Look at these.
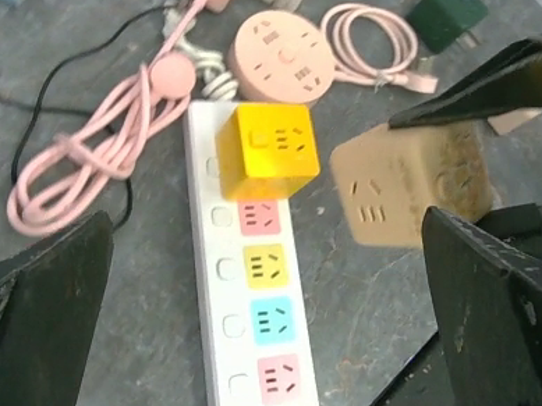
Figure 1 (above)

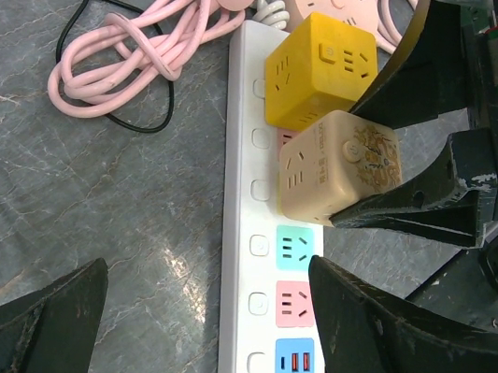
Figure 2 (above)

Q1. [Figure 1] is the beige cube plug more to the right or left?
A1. right

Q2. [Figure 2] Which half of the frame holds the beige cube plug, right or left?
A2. right

